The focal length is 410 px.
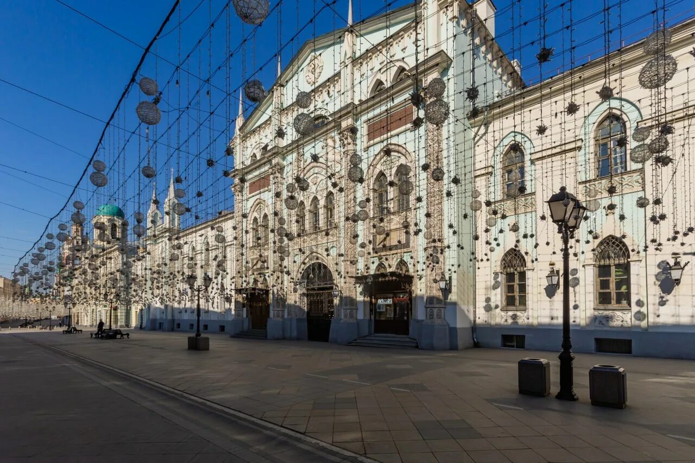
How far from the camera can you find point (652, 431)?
6.68m

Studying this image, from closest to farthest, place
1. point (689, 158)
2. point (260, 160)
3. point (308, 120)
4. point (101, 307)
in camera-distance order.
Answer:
1. point (308, 120)
2. point (689, 158)
3. point (260, 160)
4. point (101, 307)

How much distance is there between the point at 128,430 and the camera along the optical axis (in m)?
7.43

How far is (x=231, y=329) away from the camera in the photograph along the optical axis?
34375 mm

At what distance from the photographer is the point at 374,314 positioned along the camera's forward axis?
23.9 meters

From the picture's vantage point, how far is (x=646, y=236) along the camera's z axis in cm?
1590

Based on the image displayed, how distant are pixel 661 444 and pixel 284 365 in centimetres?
1177

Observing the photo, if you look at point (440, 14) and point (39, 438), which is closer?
point (39, 438)

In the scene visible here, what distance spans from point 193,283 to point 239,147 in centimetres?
1635

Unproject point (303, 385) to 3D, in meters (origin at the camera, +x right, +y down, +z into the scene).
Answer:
(-1.21, 4.21, 11.17)

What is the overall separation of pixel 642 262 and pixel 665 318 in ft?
7.17

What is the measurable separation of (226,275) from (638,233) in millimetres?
32742

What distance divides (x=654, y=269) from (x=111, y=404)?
60.7 ft

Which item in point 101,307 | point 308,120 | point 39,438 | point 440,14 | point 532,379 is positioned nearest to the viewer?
point 39,438

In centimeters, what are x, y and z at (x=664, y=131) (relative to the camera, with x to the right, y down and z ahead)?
(750, -237, 968)

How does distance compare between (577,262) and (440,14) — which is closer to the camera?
(577,262)

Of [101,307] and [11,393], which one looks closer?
[11,393]

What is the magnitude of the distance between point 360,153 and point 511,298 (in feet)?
40.1

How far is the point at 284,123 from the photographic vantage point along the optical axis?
106 feet

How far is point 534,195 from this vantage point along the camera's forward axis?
19.2 metres

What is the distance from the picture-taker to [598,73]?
56.4 feet

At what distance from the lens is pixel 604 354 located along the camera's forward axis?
54.6 feet

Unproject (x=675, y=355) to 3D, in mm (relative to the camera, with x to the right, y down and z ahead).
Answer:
(12026, 4556, 14977)
